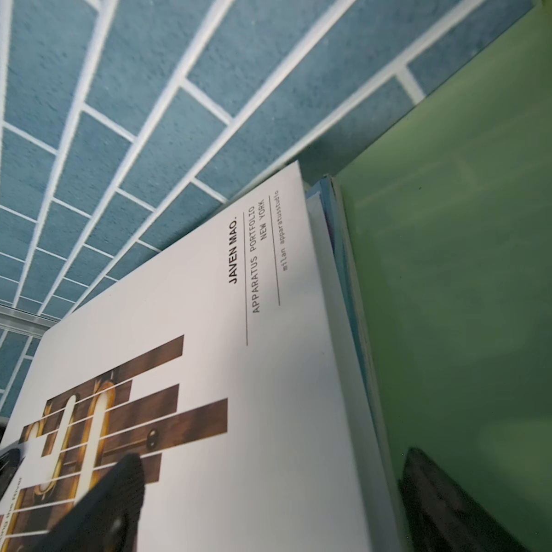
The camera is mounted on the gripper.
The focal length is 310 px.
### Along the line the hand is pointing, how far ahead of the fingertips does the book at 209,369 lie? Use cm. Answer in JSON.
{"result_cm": 5.5}

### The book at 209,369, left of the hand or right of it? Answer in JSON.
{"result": "left"}

